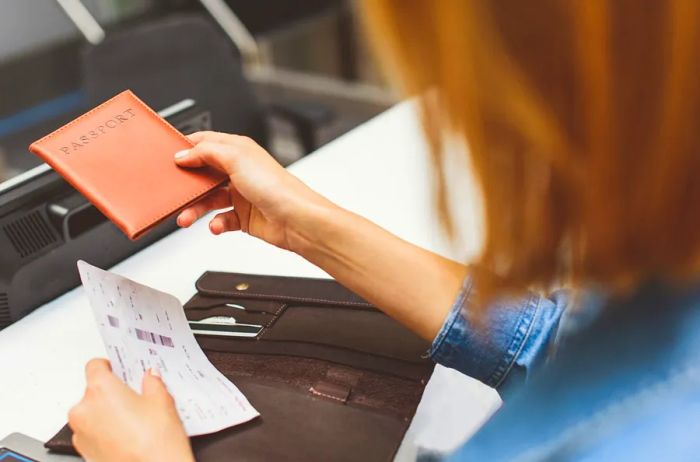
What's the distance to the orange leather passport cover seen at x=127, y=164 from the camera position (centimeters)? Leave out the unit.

83.1

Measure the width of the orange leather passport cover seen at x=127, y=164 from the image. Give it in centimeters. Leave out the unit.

8.4

